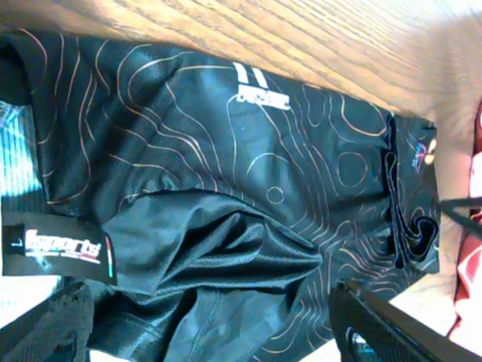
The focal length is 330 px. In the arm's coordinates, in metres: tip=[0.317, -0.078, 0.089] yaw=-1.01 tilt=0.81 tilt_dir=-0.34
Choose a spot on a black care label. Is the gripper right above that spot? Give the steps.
Black care label: pixel (55, 245)
Where the gripper would land: (118, 258)
Error right in the image ≈ -0.024 m
Error up in the image ≈ 0.007 m
Image right, in the arm's axes = (cos(yaw), sin(yaw)) = (cos(-1.01), sin(-1.01)) = (0.532, -0.847)
Image up, in the arm's axes = (-sin(yaw), cos(yaw)) = (0.847, 0.532)
Move = error right × image right + error up × image up = -0.024 × (0.532, -0.847) + 0.007 × (0.847, 0.532) = (-0.007, 0.024) m
New position = tip + move = (0.317, -0.078) + (-0.007, 0.024) = (0.310, -0.054) m
Distance to move = √((-0.007)² + 0.024²) = 0.025 m
Lined up (within 0.02 m)? 0.025 ≥ 0.02, so no
